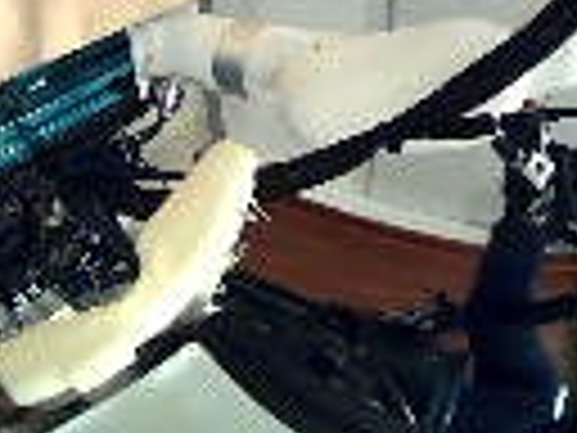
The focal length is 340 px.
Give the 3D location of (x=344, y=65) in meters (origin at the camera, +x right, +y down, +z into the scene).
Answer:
(0.050, -0.119, 0.274)

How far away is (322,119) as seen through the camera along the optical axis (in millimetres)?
290

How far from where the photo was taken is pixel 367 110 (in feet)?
0.88

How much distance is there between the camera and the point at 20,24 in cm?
21.5

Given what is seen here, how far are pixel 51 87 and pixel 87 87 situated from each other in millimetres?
47

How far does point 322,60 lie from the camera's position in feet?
0.95

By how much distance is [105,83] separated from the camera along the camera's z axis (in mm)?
391

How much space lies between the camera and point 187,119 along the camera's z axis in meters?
1.72

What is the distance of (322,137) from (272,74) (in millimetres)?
93

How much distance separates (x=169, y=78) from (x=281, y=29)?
189 millimetres

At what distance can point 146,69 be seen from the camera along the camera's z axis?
16.55 inches

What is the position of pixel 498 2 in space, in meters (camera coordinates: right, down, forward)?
(0.696, -0.550, 0.873)

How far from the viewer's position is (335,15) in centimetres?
112.4

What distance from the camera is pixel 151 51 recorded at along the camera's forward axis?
40.0 cm

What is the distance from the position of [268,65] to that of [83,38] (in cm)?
19.7

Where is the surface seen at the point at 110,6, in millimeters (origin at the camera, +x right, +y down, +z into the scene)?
(-189, -193, 283)

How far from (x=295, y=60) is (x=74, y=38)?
22.3 cm
